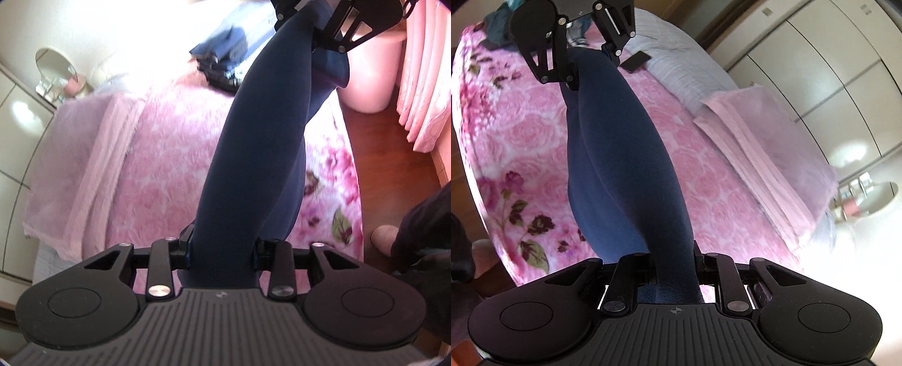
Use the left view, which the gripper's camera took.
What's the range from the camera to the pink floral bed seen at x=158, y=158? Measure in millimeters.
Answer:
Looks like 779 millimeters.
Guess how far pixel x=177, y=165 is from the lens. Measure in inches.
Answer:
I'd say 27.9 inches.
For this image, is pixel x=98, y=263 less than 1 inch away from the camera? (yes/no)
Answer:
No.
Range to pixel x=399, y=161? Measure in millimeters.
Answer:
It's roughly 819 millimeters from the lens.
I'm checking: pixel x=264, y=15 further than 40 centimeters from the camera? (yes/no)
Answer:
Yes.
